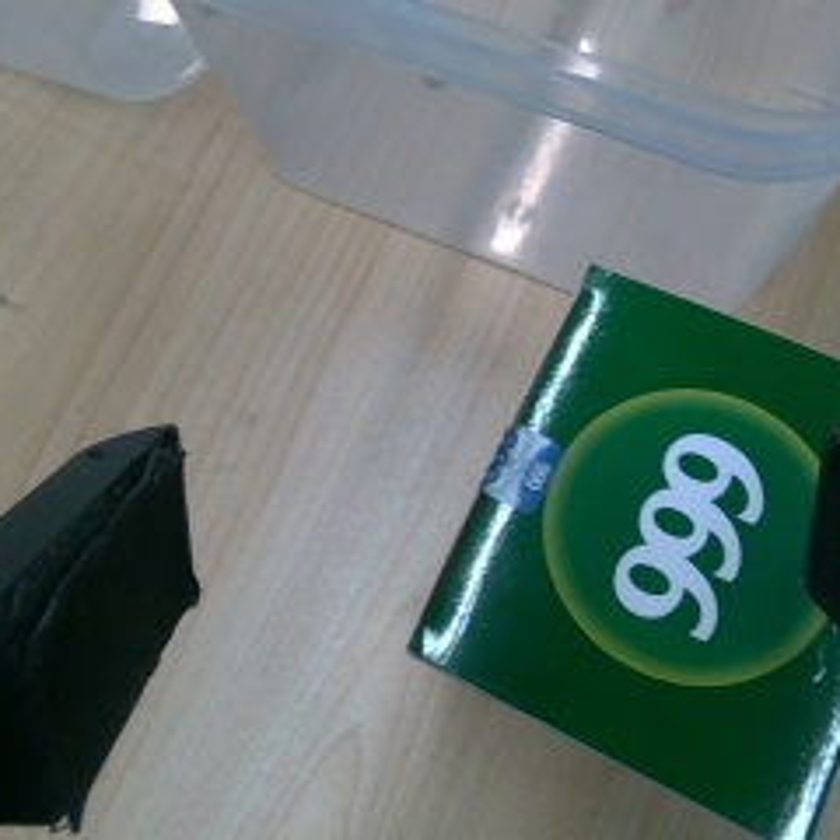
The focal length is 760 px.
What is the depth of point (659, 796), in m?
0.199
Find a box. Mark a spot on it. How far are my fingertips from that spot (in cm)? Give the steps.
Where the fingertips would meet: pixel (485, 470), depth ≈ 11.4 cm
Box: pixel (624, 614), depth ≈ 13.8 cm
Forward = object depth - fingertip depth = 13.8 - 11.4 = 2.4 cm
Right of the fingertips ≈ 2.7 cm
Down from the fingertips ≈ 2.8 cm
Total distance = √(forward² + right² + down²) = √(2.4² + 2.7² + 2.8²) = 4.6 cm
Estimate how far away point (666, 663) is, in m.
0.135
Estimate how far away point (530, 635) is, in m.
0.139
